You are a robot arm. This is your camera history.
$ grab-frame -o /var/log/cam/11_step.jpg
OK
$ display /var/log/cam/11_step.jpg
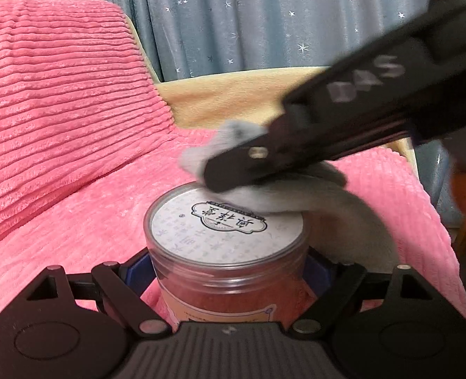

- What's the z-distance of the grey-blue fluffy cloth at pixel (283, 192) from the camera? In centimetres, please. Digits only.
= 10.9
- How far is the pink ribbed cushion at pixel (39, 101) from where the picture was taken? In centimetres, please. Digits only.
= 32.0
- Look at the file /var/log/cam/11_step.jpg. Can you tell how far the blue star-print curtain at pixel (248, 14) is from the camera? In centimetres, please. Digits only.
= 60.4
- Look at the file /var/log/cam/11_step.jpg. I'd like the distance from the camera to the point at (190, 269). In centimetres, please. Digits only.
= 8.6
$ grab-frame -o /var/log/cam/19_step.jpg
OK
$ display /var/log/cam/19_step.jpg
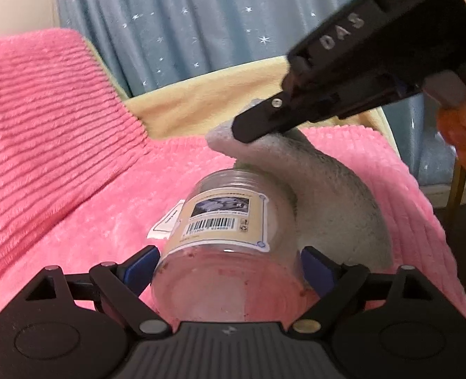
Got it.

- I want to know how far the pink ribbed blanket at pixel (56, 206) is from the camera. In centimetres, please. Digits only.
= 36.9
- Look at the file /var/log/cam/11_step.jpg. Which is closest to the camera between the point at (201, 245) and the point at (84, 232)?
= point at (201, 245)
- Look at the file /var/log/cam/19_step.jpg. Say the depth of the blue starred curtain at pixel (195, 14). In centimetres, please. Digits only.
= 61.7
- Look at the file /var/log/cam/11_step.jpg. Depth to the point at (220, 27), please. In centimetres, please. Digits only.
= 64.4
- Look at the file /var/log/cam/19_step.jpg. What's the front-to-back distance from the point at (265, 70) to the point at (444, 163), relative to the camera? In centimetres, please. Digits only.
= 10.1
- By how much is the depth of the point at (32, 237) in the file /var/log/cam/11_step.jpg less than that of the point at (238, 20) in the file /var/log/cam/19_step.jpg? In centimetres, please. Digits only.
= 35.0
